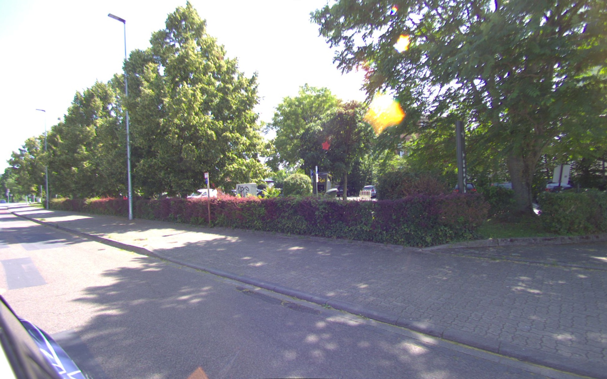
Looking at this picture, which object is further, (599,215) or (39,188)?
(39,188)

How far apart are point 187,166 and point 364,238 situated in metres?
11.1

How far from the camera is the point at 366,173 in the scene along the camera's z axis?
1737 inches

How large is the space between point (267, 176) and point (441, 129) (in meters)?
10.8

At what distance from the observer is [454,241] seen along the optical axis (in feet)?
22.5

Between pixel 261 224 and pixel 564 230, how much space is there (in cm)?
785

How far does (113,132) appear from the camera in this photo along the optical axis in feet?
58.7

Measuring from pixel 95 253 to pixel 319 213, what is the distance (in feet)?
19.8

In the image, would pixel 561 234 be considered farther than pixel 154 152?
No

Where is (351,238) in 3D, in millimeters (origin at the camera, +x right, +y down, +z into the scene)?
(1331, 1232, 7946)

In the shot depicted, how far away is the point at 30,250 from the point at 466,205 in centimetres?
1160

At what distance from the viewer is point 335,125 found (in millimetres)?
24071

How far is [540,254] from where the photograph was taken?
5797 mm

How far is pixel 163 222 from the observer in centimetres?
1449

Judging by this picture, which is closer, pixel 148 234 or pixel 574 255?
pixel 574 255

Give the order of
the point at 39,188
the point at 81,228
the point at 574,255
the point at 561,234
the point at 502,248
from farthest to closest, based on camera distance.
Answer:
the point at 39,188
the point at 81,228
the point at 561,234
the point at 502,248
the point at 574,255

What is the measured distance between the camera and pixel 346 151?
83.1 feet

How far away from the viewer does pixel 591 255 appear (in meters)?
5.76

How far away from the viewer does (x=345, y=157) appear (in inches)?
912

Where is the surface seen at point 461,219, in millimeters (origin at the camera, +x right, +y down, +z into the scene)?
(3507, 639, 6798)

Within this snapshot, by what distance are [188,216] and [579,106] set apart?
484 inches

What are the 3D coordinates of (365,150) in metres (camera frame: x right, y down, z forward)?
(5.19, -2.82, 24.38)

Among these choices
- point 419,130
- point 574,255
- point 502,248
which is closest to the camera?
point 574,255
